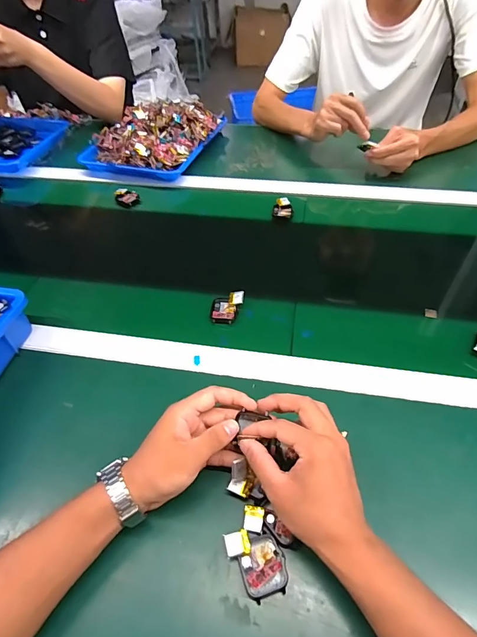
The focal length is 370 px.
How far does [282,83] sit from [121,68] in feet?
1.39

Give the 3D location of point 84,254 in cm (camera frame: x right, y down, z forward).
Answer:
(-50.1, -20.5, 121.6)

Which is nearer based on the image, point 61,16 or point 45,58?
point 45,58

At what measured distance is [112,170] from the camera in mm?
766

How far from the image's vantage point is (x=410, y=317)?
0.52 metres

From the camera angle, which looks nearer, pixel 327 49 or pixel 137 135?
pixel 137 135

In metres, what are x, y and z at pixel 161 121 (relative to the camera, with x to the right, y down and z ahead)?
(-0.165, -0.421, 0.805)

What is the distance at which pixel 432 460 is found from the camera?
1.258ft

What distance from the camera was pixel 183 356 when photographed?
481mm

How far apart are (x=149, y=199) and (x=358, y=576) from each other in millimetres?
681

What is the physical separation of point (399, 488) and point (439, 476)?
0.143ft

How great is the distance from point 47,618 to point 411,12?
44.40 inches

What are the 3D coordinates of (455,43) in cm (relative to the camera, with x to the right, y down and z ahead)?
(46.6, -58.9, 80.7)

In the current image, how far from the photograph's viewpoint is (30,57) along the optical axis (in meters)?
0.78

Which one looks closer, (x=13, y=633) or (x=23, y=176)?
(x=13, y=633)

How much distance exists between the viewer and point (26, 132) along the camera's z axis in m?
0.90

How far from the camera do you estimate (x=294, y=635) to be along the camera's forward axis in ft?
0.97

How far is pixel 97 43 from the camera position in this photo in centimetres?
91.4

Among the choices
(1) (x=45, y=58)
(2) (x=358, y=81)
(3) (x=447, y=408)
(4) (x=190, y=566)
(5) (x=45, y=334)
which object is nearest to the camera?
(4) (x=190, y=566)

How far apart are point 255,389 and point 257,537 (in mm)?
156

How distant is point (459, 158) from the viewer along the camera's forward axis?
2.792 feet

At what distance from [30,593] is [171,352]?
0.27 meters

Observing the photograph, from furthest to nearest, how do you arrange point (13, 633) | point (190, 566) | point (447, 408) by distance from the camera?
point (447, 408) → point (190, 566) → point (13, 633)
